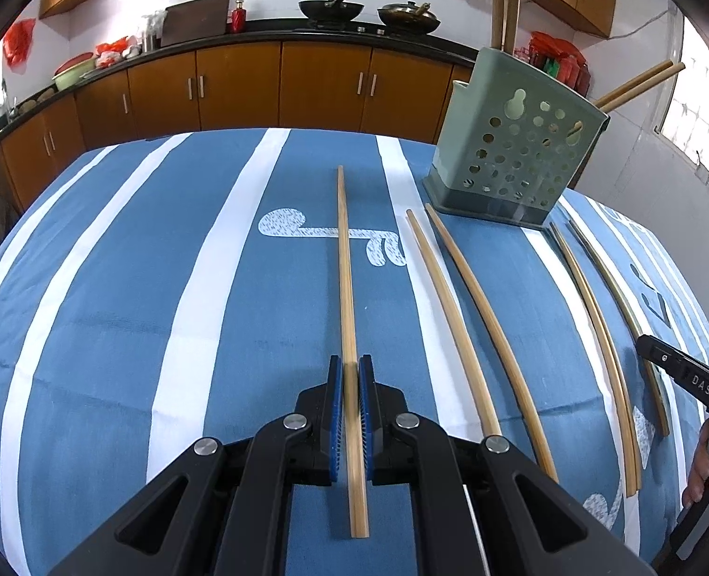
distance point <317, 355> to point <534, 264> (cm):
18.7
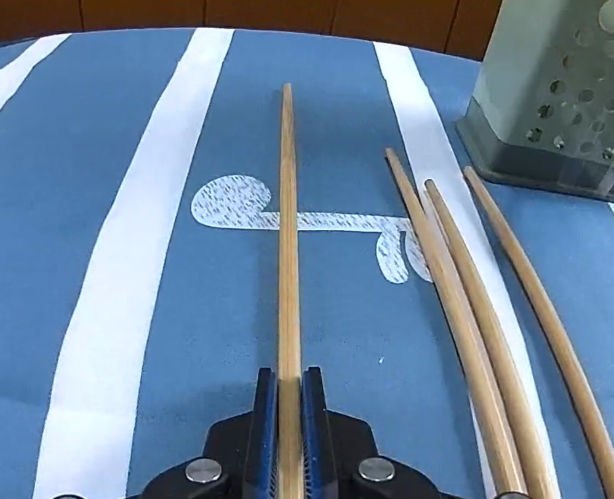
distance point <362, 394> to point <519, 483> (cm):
5.8
